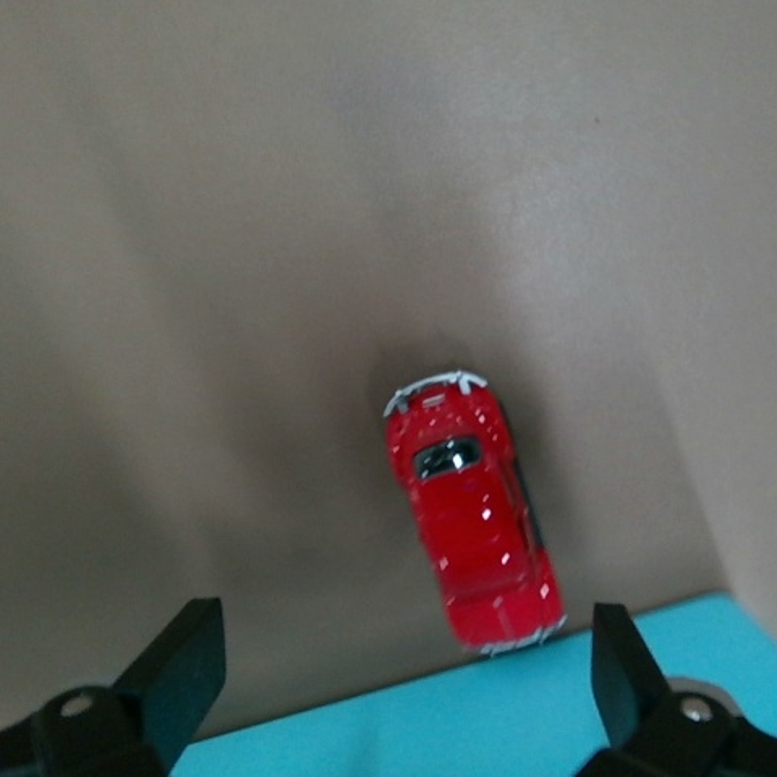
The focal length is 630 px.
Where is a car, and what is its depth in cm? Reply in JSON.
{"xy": [449, 441], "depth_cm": 21.8}
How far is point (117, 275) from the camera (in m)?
0.235
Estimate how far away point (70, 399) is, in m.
0.246
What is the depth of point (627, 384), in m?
0.241
